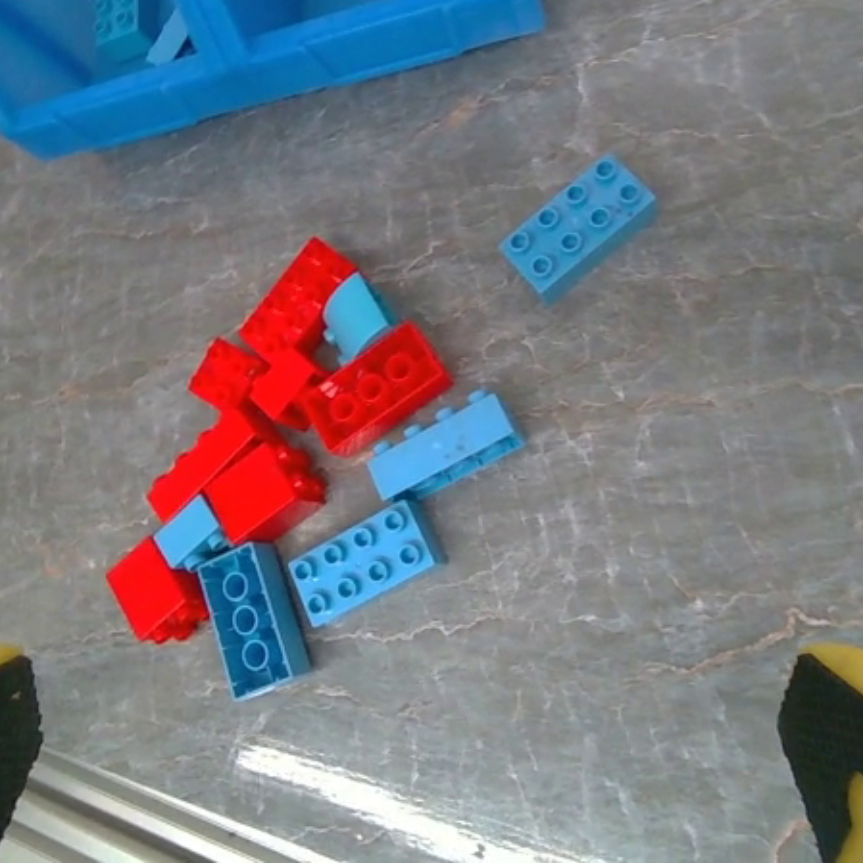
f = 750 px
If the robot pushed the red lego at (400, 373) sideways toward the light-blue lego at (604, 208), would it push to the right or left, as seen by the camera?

Right

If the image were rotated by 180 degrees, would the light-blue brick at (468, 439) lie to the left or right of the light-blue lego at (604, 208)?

Right

